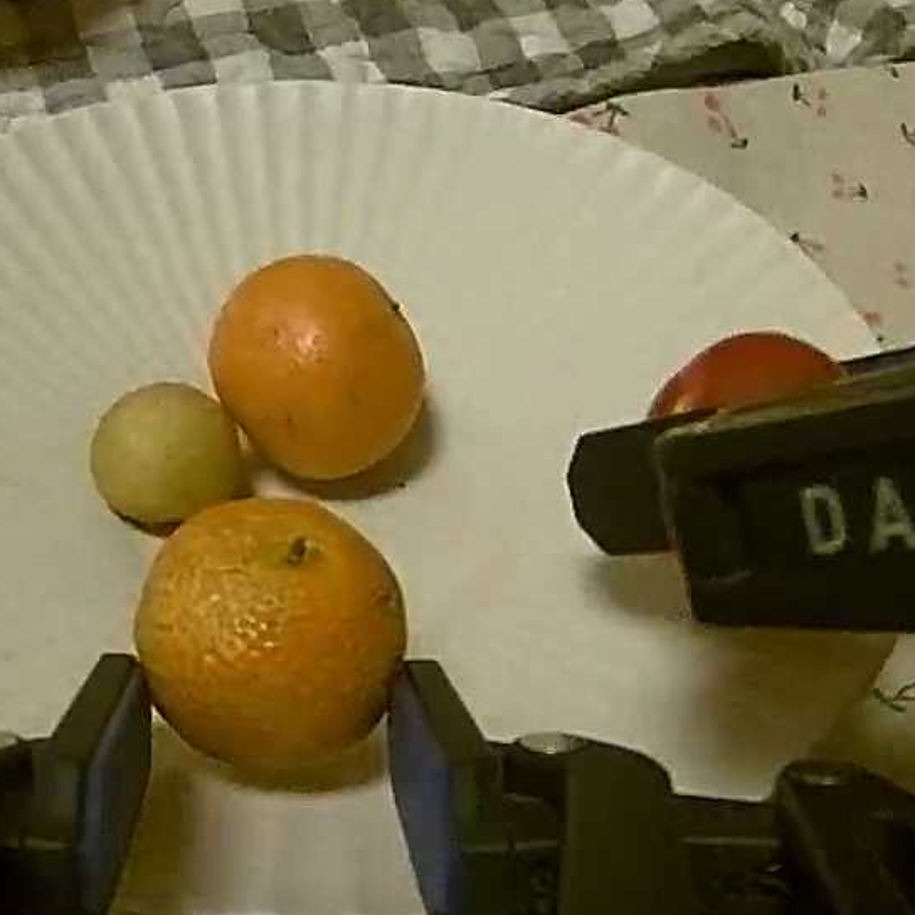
the bumpy orange at <273, 624> span across: 3.2 centimetres
the bumpy orange at <273, 624> depth value: 14.2 centimetres
